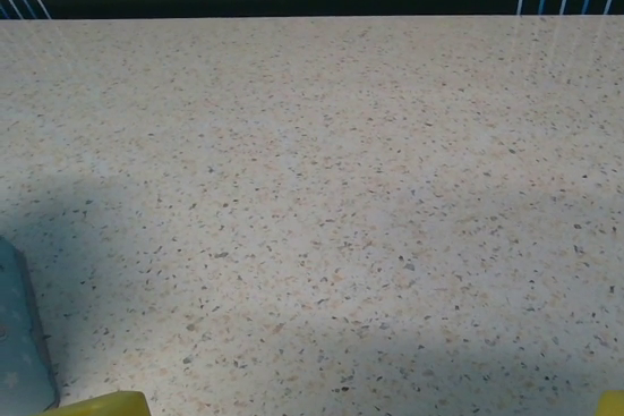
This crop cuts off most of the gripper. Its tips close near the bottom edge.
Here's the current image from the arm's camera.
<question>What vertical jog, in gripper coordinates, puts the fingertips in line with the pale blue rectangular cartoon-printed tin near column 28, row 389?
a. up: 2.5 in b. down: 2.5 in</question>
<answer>b. down: 2.5 in</answer>
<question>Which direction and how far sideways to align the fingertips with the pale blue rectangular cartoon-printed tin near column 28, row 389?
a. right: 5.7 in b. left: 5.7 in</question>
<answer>b. left: 5.7 in</answer>
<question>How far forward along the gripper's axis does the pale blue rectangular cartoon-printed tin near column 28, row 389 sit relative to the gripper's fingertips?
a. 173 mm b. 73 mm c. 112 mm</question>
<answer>b. 73 mm</answer>
